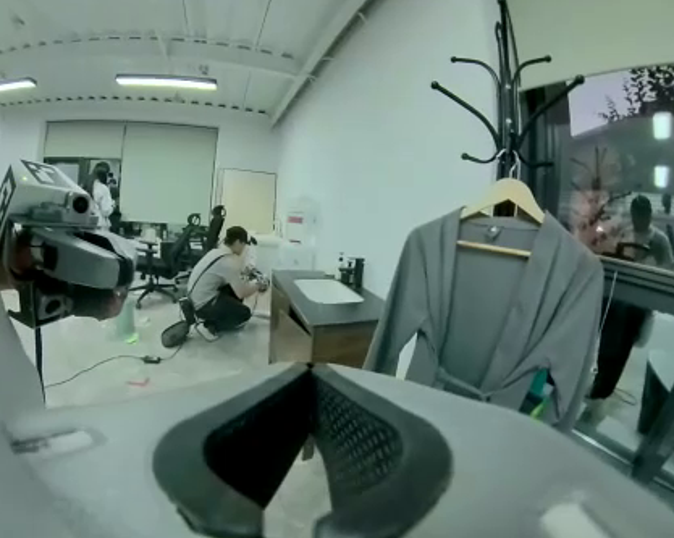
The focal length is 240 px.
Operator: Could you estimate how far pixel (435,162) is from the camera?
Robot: About 39.0in
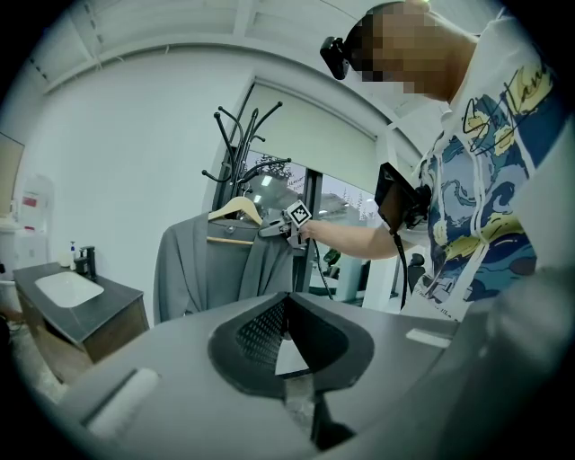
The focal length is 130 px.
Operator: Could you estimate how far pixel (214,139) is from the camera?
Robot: About 26.9in
